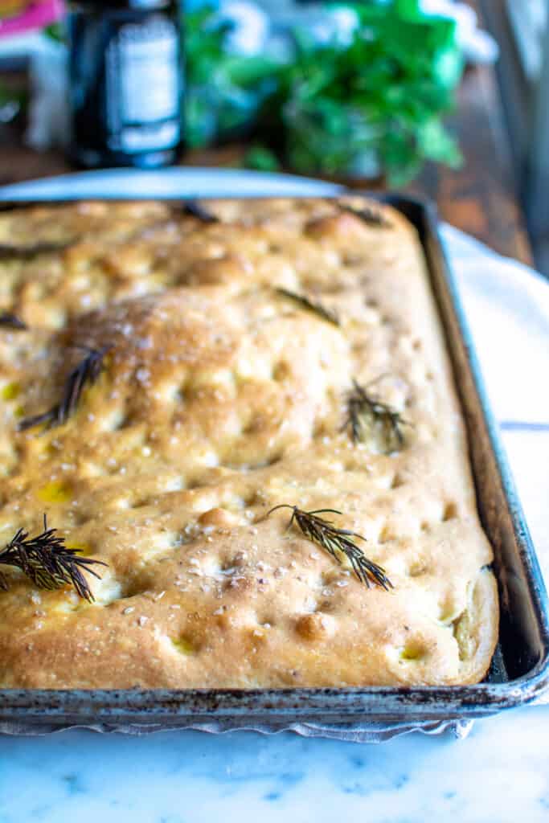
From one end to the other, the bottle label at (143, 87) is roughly 9 cm.
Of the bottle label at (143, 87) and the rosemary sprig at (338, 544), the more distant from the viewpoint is the bottle label.
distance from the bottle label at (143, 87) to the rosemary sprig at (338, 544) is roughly 43 cm
